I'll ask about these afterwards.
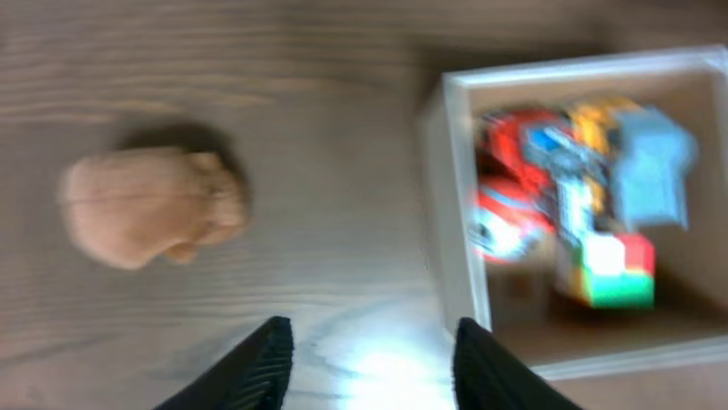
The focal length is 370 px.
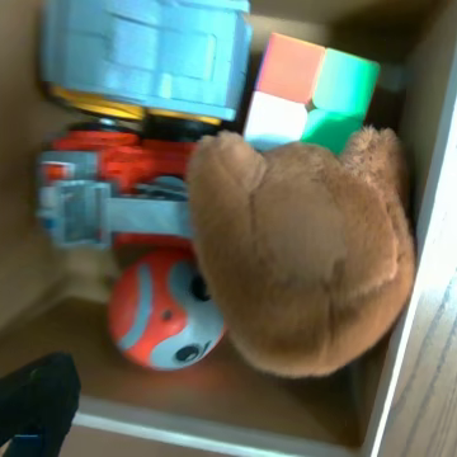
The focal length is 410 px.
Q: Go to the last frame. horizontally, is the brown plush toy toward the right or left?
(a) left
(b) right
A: b
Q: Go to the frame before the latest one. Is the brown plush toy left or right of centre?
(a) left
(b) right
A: a
